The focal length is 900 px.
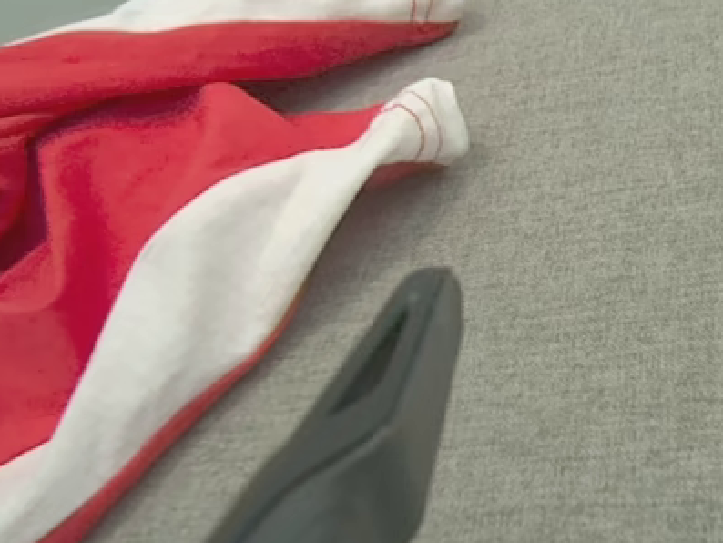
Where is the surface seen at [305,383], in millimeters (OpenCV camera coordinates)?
(-11, 25, 213)

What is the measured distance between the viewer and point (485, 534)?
0.17m

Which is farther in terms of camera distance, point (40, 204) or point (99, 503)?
point (40, 204)

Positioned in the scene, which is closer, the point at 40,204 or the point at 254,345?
the point at 254,345

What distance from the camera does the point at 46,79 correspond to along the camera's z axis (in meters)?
0.27

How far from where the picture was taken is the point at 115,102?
0.28 m

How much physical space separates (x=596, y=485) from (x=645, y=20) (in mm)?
155

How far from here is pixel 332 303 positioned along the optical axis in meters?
0.23

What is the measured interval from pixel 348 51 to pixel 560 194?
4.03 inches

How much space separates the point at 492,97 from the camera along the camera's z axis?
0.856 ft

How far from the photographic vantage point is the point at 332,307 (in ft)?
0.74

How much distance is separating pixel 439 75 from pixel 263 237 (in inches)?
3.61

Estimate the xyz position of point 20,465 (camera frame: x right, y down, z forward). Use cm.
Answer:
(-6.9, 4.1, 21.8)

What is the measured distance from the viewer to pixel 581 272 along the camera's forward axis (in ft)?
0.65

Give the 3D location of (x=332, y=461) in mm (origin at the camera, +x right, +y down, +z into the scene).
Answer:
(-2, 17, 86)

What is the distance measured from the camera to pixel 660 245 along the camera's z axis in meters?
0.19

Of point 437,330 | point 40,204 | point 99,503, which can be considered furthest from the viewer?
point 40,204

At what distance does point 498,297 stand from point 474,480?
4.5 cm

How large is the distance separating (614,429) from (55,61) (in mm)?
194

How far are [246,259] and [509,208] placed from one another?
0.205ft

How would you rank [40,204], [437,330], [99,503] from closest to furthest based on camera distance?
[437,330], [99,503], [40,204]

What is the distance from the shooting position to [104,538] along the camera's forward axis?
21.2 cm
